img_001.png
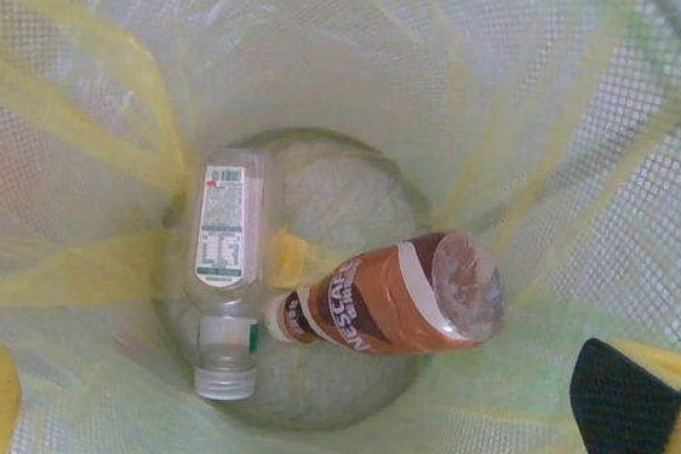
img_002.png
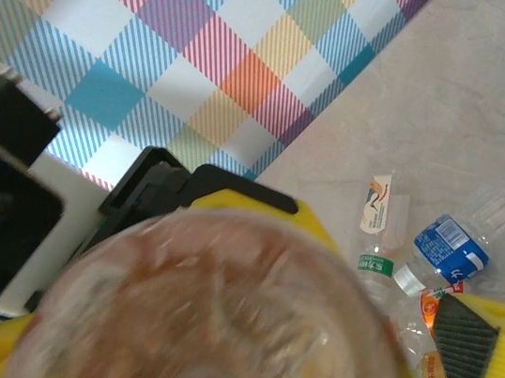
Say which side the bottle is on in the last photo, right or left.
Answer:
right
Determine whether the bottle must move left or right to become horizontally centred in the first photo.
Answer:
right
